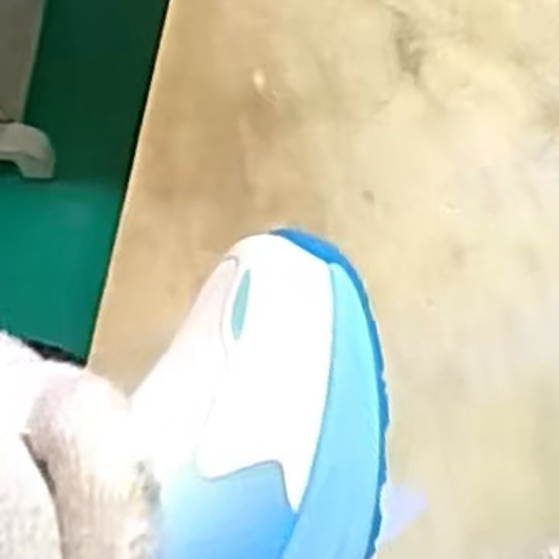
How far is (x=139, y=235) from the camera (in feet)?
1.262

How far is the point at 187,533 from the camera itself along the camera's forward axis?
263mm

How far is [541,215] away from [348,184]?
6.9cm

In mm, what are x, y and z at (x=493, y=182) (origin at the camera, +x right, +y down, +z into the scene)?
(76, -34, 386)

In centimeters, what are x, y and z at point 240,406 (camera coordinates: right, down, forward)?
(-0.9, 2.9, 26.8)

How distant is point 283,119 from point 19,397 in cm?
16.5

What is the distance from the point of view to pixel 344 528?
0.275 meters

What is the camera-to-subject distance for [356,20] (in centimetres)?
40.4

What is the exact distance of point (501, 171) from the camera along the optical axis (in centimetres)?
38.7

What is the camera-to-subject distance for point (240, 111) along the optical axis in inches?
15.59

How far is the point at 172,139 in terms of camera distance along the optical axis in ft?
1.301

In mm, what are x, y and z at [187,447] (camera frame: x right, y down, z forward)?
(-21, 38, 264)

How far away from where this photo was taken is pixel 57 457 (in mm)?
253

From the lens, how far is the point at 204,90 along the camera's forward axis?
400 millimetres
